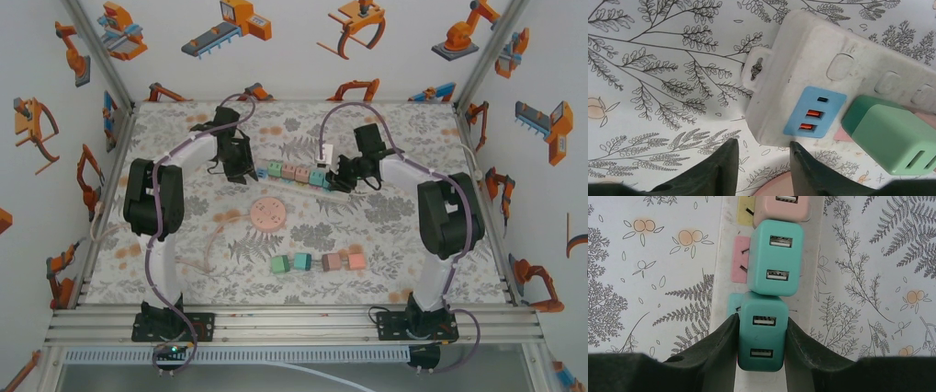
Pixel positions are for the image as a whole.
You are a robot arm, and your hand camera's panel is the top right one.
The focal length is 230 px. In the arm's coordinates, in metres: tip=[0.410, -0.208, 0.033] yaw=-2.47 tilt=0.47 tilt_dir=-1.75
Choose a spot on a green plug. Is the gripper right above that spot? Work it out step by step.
Green plug: at (897, 138)
Spot straight below the gripper: (751, 124)
Gap right in the image ≈ 0.051 m
Gap up in the image ≈ 0.026 m, after correcting for the viewing angle (in raw pixels, the point is below the landing spot)
Image right, in the arm's axes = (cos(yaw), sin(yaw)) = (cos(-2.47), sin(-2.47)) = (-0.783, -0.622)
Image up, in the arm's axes = (-sin(yaw), cos(yaw)) = (0.622, -0.783)
Move = gap right × image right + gap up × image up = 0.051 × (-0.783, -0.622) + 0.026 × (0.622, -0.783) = (-0.024, -0.052) m
Goal = tip + move = (0.410, -0.208) + (-0.024, -0.052) = (0.386, -0.260) m
Distance to move = √((-0.024)² + (-0.052)²) = 0.057 m
Lined up (within 0.02 m)? 0.057 ≥ 0.02, so no
